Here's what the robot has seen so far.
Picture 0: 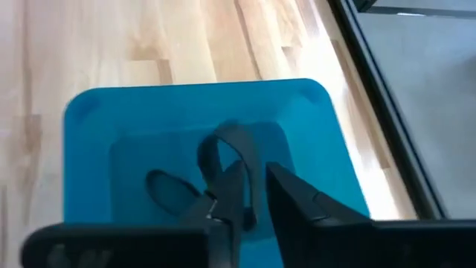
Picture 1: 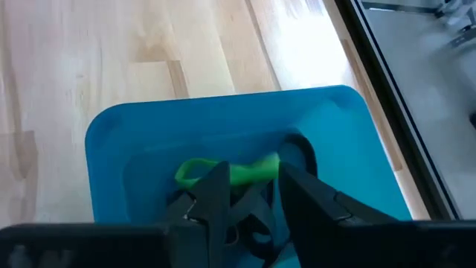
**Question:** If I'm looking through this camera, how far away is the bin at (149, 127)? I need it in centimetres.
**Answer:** about 15 cm

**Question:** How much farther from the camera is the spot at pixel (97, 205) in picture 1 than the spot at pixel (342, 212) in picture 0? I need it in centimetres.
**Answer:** 4 cm

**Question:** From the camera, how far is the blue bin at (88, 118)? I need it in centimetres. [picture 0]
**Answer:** about 16 cm

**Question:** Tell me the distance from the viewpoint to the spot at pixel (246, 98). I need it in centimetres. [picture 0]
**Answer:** about 19 cm

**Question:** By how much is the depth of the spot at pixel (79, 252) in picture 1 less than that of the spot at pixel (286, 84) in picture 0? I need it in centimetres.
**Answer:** 16 cm

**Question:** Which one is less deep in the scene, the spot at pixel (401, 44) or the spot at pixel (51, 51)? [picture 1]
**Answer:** the spot at pixel (51, 51)

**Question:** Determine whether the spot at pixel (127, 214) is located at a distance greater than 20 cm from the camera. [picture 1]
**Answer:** nope

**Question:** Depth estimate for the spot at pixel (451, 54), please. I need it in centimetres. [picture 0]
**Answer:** about 184 cm

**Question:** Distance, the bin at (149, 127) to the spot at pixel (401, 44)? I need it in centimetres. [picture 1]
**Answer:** about 232 cm

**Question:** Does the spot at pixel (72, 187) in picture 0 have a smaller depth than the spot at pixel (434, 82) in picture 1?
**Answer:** yep

